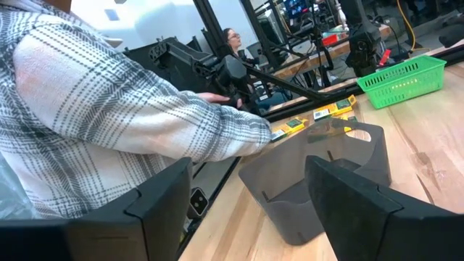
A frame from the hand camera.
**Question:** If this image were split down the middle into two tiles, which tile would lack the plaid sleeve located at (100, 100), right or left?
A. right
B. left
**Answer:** A

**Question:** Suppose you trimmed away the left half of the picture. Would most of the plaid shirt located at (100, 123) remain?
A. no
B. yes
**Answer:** A

